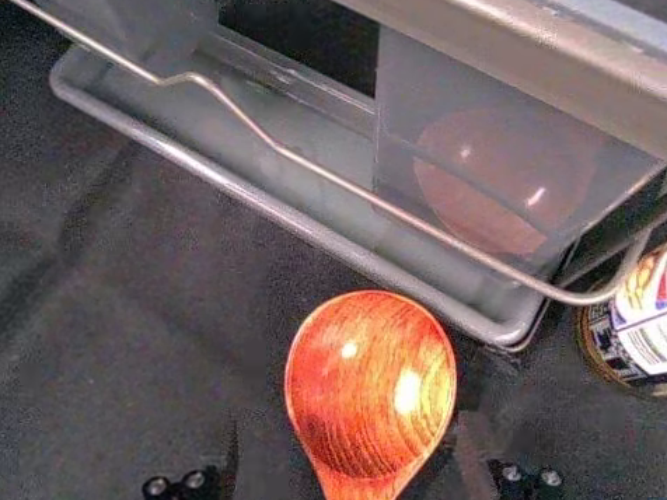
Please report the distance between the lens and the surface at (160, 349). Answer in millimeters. 225
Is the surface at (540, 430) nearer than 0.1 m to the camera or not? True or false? false
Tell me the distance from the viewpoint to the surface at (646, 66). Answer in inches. 2.9
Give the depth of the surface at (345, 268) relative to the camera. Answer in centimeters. 22.8
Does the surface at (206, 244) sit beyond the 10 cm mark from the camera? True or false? true
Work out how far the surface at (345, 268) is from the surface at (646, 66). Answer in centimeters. 16.2
